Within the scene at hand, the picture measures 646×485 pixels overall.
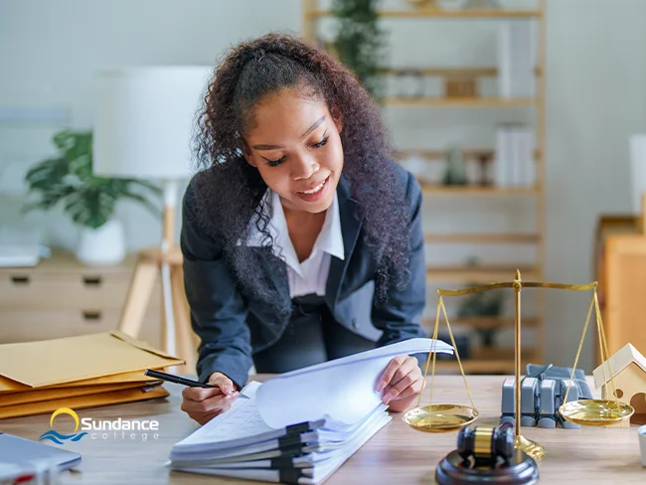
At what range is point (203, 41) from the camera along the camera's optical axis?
383 centimetres

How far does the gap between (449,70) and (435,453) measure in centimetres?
278

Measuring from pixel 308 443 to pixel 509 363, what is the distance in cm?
270

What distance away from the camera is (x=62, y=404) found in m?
1.42

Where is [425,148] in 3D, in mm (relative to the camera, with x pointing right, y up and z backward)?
(455, 416, -3875)

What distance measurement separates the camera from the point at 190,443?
3.83ft

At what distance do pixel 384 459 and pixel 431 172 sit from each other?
2.81m

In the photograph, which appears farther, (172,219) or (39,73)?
(39,73)

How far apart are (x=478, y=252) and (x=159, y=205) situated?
144 centimetres

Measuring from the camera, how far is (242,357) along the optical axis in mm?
1615

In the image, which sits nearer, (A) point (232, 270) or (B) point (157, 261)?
(A) point (232, 270)

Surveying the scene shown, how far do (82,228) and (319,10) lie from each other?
4.38ft

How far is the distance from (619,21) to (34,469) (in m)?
3.35

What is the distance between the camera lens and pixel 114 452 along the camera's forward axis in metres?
1.23

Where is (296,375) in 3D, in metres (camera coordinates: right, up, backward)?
(-0.03, -0.16, -1.07)

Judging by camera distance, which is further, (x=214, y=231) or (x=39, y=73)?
(x=39, y=73)

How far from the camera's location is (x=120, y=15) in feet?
12.6

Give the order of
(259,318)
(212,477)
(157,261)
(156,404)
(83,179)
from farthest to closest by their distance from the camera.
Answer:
(83,179), (157,261), (259,318), (156,404), (212,477)

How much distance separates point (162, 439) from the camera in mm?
1289

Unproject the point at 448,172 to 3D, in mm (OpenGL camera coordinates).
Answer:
(525, 293, -3656)

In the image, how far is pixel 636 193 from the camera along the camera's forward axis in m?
3.21

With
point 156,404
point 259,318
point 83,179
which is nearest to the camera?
point 156,404

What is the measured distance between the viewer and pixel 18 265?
11.4ft
